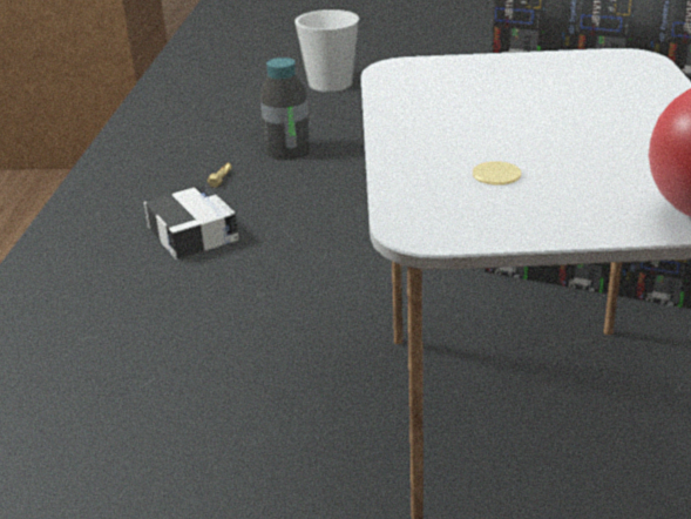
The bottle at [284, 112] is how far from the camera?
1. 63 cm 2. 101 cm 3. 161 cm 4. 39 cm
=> 2
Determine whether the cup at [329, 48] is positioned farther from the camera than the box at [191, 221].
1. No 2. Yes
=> 2
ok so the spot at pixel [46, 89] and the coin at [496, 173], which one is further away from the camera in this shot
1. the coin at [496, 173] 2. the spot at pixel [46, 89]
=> 2
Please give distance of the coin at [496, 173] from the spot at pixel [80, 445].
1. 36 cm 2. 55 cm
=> 1
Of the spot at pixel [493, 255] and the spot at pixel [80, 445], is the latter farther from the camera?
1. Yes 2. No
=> 1
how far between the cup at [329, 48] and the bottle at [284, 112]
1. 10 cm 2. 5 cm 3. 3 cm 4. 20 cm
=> 4
